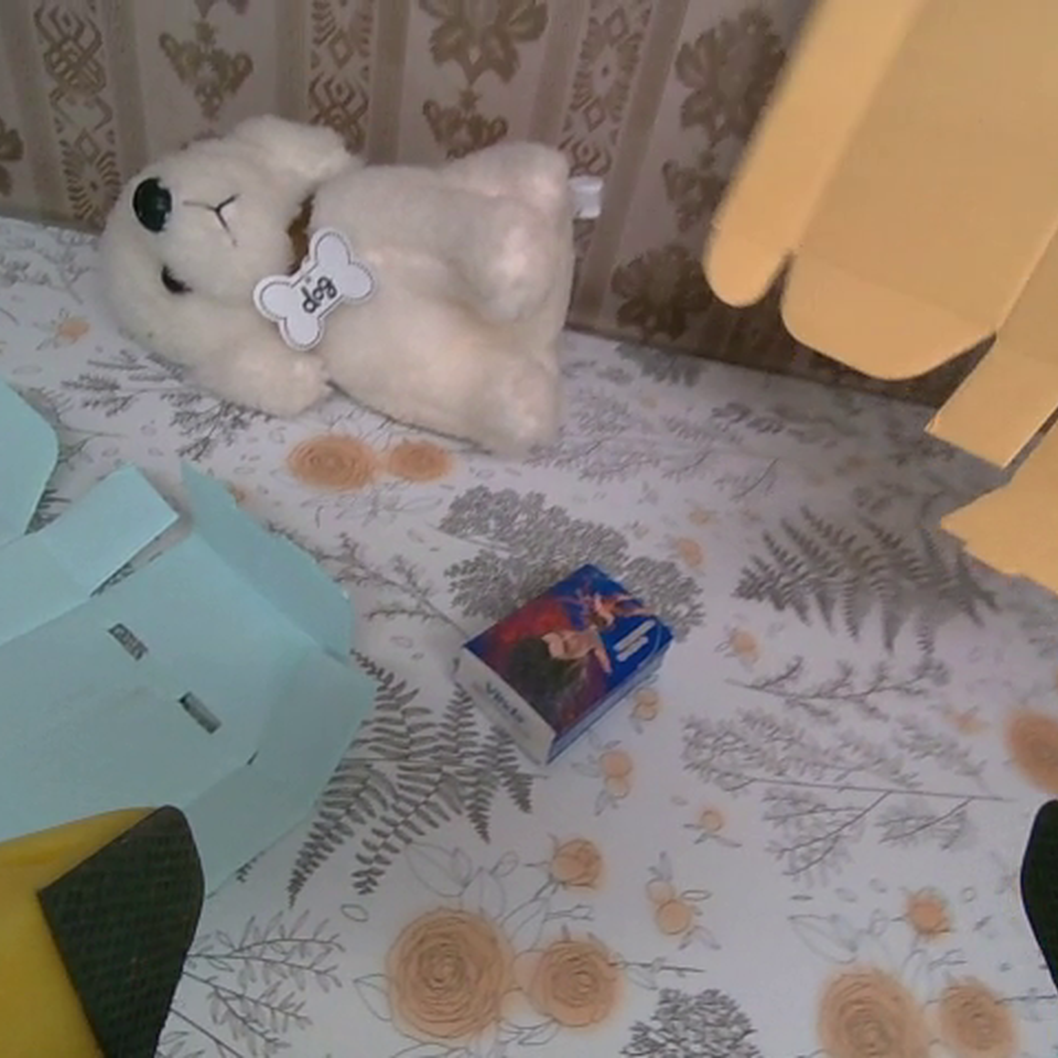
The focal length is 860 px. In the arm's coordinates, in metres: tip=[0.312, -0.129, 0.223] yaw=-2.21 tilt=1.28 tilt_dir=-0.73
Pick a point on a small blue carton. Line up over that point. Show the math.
Small blue carton: pixel (563, 653)
Going straight down, the gripper lands: below the picture
Error right in the picture ≈ 0.032 m
Error up in the picture ≈ 0.165 m
Picture right, in the arm's axes = (cos(yaw), sin(yaw)) = (cos(-2.21), sin(-2.21)) = (-0.597, -0.803)
Picture up, in the arm's axes = (-sin(yaw), cos(yaw)) = (0.803, -0.597)
Move = error right × picture right + error up × picture up = 0.032 × (-0.597, -0.803) + 0.165 × (0.803, -0.597) = (0.113, -0.124) m
Goal = tip + move = (0.312, -0.129) + (0.113, -0.124) = (0.425, -0.253) m
Distance to move = √(0.113² + (-0.124)²) = 0.168 m
Already lined up (within 0.02 m)? 0.168 ≥ 0.02, so no
